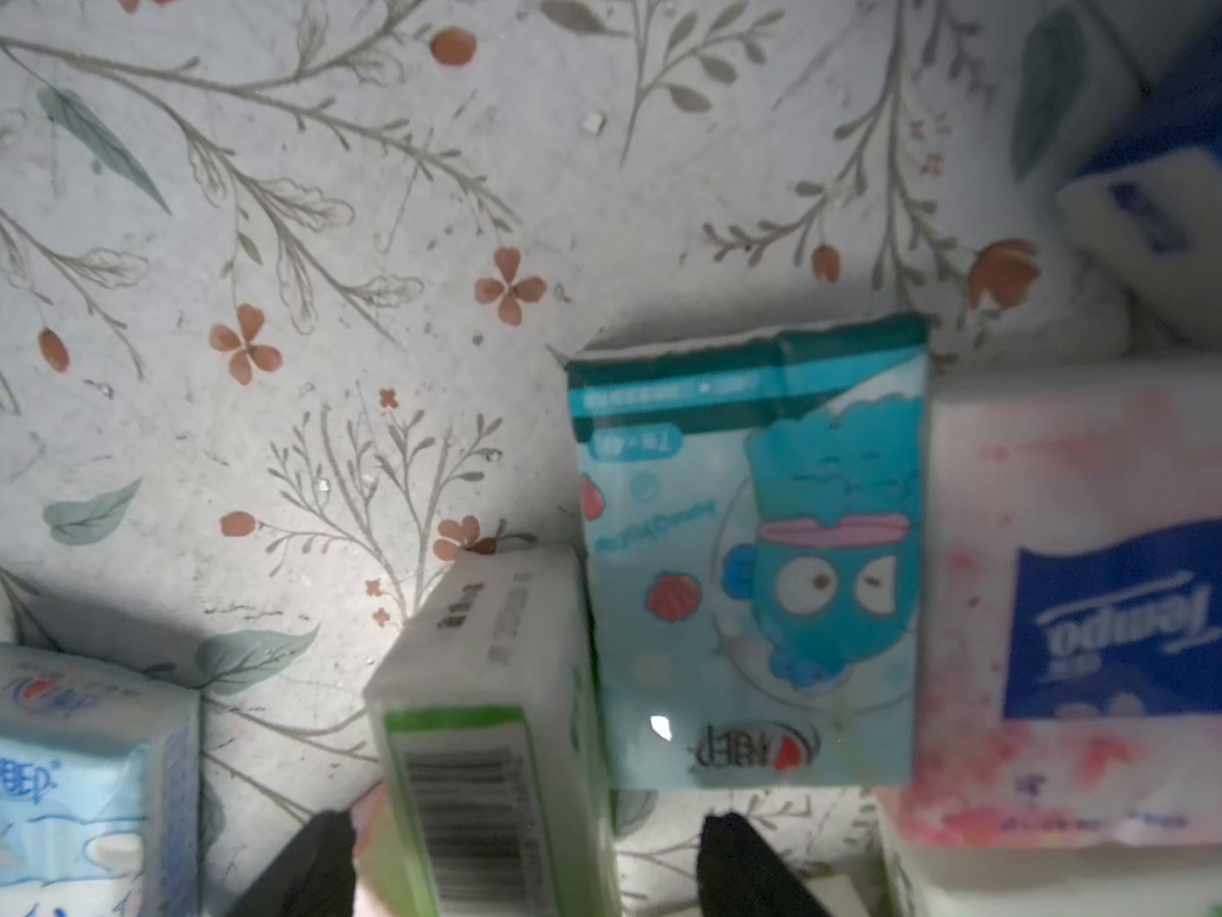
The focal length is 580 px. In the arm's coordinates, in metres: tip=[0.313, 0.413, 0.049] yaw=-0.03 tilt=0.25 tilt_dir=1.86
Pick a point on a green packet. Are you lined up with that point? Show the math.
Green packet: at (493, 721)
Where the gripper would land: (536, 842)
Gap right in the picture ≈ -0.005 m
Gap up in the picture ≈ 0.029 m
Picture right, in the arm's axes = (cos(yaw), sin(yaw)) = (cos(-0.03), sin(-0.03)) = (1.000, -0.030)
Picture up, in the arm's axes = (-sin(yaw), cos(yaw)) = (0.030, 1.000)
Move = gap right * picture right + gap up * picture up = -0.005 * (1.000, -0.030) + 0.029 * (0.030, 1.000) = (-0.004, 0.029) m
Target = tip + move = (0.313, 0.413) + (-0.004, 0.029) = (0.309, 0.442) m
Distance to move = sqrt((-0.004)^2 + 0.029^2) = 0.029 m
Lined up (within 0.02 m)? 0.029 >= 0.02, so no
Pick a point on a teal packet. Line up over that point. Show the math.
Teal packet: at (753, 559)
Where the gripper would land: (536, 842)
Gap right in the picture ≈ 0.034 m
Gap up in the picture ≈ 0.042 m
Picture right, in the arm's axes = (cos(yaw), sin(yaw)) = (cos(-0.03), sin(-0.03)) = (1.000, -0.030)
Picture up, in the arm's axes = (-sin(yaw), cos(yaw)) = (0.030, 1.000)
Move = gap right * picture right + gap up * picture up = 0.034 * (1.000, -0.030) + 0.042 * (0.030, 1.000) = (0.035, 0.041) m
Target = tip + move = (0.313, 0.413) + (0.035, 0.041) = (0.348, 0.454) m
Distance to move = sqrt(0.035^2 + 0.041^2) = 0.054 m
Lined up before the move (within 0.02 m)? 0.054 >= 0.02, so no
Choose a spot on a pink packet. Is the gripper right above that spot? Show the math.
Pink packet: at (1114, 613)
Where the gripper would land: (536, 842)
Gap right in the picture ≈ 0.088 m
Gap up in the picture ≈ 0.036 m
Picture right, in the arm's axes = (cos(yaw), sin(yaw)) = (cos(-0.03), sin(-0.03)) = (1.000, -0.030)
Picture up, in the arm's axes = (-sin(yaw), cos(yaw)) = (0.030, 1.000)
Move = gap right * picture right + gap up * picture up = 0.088 * (1.000, -0.030) + 0.036 * (0.030, 1.000) = (0.089, 0.033) m
Target = tip + move = (0.313, 0.413) + (0.089, 0.033) = (0.402, 0.446) m
Distance to move = sqrt(0.089^2 + 0.033^2) = 0.095 m
Lined up (within 0.02 m)? 0.095 >= 0.02, so no
